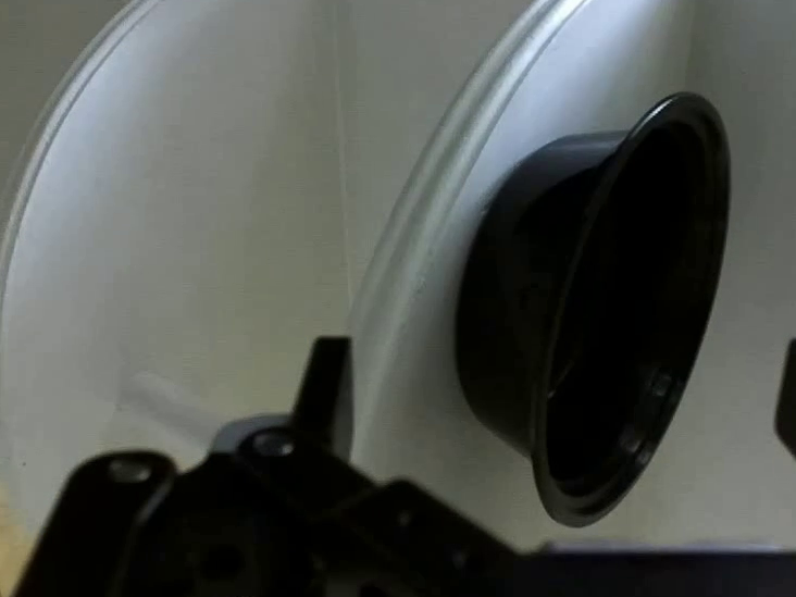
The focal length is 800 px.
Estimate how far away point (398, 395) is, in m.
0.294
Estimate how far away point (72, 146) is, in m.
0.447
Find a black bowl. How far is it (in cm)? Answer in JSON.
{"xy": [623, 337], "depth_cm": 39.9}
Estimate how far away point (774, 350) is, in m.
0.447
